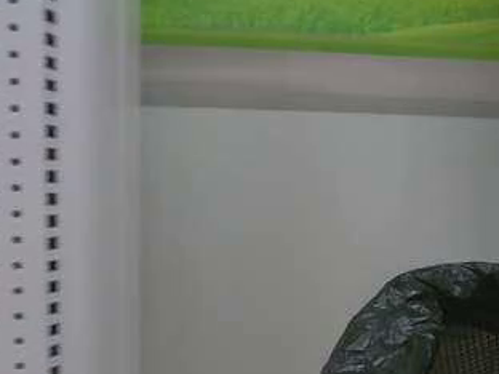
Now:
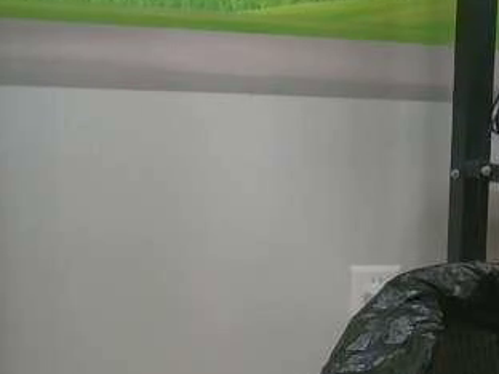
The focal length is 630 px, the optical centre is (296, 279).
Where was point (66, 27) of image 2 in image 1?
[210, 52]
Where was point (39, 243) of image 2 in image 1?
[176, 254]
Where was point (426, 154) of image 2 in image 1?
out of view
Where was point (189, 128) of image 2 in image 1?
[320, 147]
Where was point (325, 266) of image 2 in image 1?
hidden
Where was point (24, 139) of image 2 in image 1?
[168, 156]
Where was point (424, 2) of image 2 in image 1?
out of view
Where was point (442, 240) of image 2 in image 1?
out of view
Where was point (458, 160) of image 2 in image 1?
out of view
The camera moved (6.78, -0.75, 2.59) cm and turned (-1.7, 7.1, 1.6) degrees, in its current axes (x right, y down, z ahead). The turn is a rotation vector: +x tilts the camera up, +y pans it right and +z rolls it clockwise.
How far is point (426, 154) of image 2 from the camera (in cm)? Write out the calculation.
Match in image 1: out of view, so can't triangulate
Depth by eye: about 99.4 cm
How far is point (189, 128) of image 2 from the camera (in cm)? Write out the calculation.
Match in image 1: (320, 147)
Lens distortion: small
Corrected for the turn = (320, 147) rotated by (1.7, -7.1, -1.6) degrees = (238, 127)
Parallax in x = 238 - 189 = 49 px
Pixels from centre = 238 - 296 = -58 px
Depth = (focal length * move right - pixels from centre * move ahead) / parallax = (630 * 6.78 - (-58) * 2.59) / 49 = (4271.4 - (-150.22)) / 49 = 4421.62 / 49 = 90.2 cm
